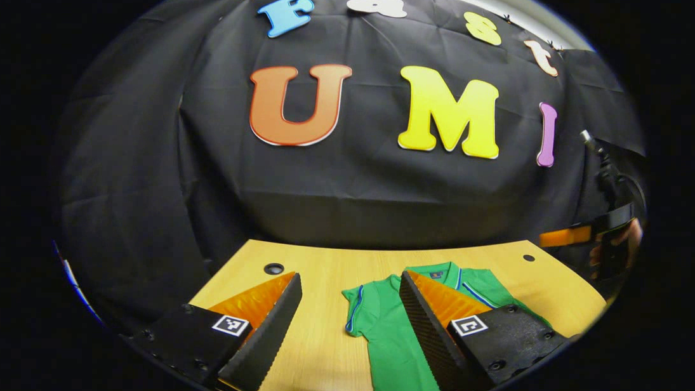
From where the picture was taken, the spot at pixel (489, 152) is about 19.3 inches away.
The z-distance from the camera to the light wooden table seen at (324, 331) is 10.7 inches.
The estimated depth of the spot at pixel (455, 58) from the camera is 17.2 inches.
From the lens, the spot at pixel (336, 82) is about 18.7 inches away.
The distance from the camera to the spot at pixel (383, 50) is 17.6 inches.
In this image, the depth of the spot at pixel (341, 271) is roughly 18.2 inches.
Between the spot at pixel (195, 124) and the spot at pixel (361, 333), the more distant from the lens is the spot at pixel (195, 124).
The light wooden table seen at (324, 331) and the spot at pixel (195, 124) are 26.9 inches apart.
